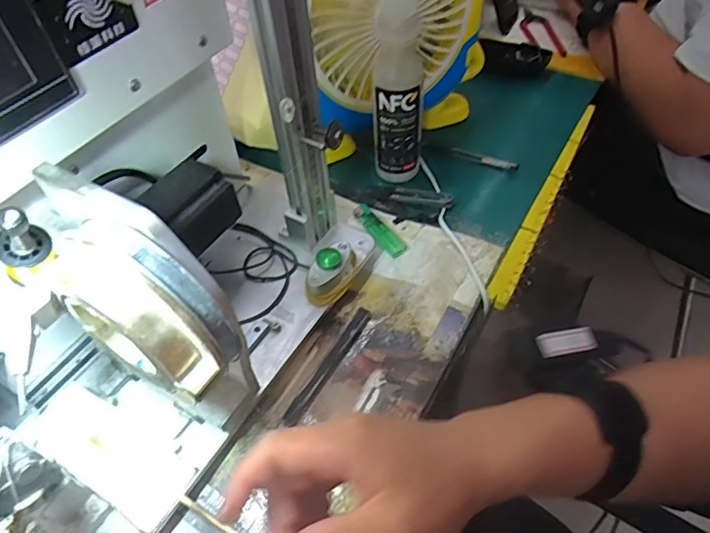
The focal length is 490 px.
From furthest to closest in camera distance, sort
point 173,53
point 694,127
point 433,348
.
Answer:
point 694,127, point 433,348, point 173,53

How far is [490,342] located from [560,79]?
0.66m

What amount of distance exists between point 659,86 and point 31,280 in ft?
2.40

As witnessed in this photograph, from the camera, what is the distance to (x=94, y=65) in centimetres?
31.6

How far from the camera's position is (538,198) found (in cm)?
52.1

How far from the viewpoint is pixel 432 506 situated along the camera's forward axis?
0.24 metres

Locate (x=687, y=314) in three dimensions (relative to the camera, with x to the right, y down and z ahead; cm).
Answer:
(66.3, 9.6, 98.0)

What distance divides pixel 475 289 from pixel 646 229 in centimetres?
67.7

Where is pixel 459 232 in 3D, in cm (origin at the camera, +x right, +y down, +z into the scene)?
(10.6, -3.5, 50.2)

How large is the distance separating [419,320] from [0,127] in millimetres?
332

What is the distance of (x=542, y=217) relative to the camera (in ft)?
1.68

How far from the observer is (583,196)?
0.97 metres

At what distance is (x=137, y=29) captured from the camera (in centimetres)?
33.2

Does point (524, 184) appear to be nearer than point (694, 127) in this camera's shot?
Yes

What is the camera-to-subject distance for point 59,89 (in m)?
0.30

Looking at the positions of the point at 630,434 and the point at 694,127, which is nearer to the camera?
the point at 630,434

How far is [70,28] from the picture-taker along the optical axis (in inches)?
11.60

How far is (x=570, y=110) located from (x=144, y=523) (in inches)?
24.36

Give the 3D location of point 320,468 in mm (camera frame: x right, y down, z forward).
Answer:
(-17, 101, 245)

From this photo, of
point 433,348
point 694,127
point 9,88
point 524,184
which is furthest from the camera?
point 694,127

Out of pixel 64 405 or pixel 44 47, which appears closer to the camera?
pixel 44 47

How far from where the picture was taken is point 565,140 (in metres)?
0.58

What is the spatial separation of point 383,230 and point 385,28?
0.615 feet
